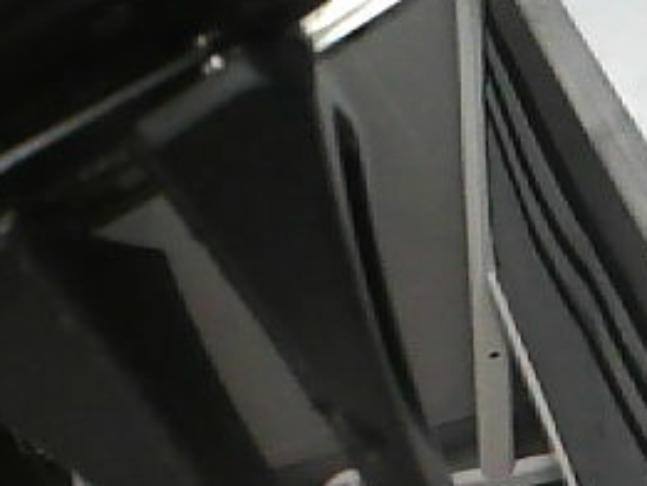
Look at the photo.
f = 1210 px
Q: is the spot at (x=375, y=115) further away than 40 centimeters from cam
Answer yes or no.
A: yes
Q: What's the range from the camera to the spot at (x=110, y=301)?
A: roughly 15.5 centimeters
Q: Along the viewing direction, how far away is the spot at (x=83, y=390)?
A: roughly 15.2 centimeters
